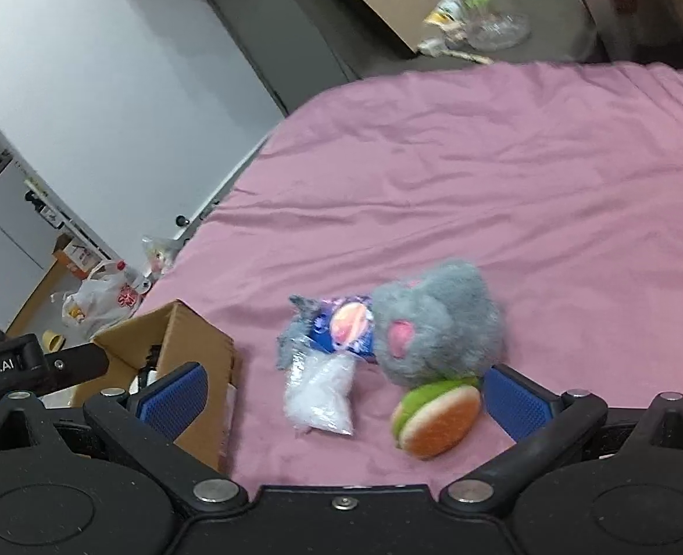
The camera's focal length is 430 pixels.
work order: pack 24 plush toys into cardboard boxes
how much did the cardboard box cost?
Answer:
can't tell from a photo
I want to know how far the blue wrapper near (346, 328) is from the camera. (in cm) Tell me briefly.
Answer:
34.6 cm or so.
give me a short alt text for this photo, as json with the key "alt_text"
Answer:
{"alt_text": "a robot gripper over a pink sheet with soft toys, a clear plastic packet and an open cardboard box nearby"}
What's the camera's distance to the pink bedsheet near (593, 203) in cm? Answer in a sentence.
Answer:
I'd say 31.7 cm.
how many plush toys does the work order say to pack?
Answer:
the work order says to pack 24 plush toys.
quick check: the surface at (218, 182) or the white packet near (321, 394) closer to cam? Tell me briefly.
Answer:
Looks like the white packet near (321, 394).
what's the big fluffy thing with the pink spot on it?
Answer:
it looks like a grey plush toy.
